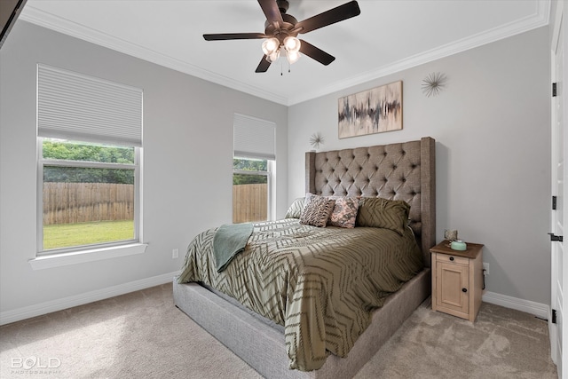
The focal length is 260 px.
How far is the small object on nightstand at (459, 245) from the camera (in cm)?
230.5
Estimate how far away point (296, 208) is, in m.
3.346
